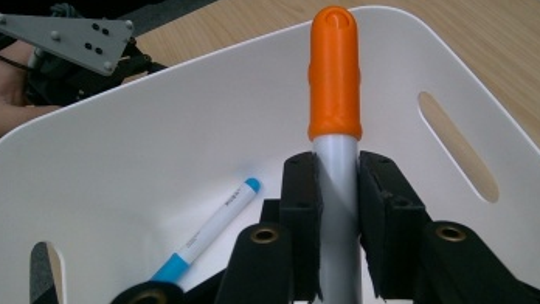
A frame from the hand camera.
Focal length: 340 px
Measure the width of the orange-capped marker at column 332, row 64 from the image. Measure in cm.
Best guess: 1.7 centimetres.

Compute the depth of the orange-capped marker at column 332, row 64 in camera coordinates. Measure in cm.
Maybe 10.8 centimetres.

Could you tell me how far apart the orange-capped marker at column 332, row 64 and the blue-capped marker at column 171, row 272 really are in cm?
Approximately 22.8 centimetres.

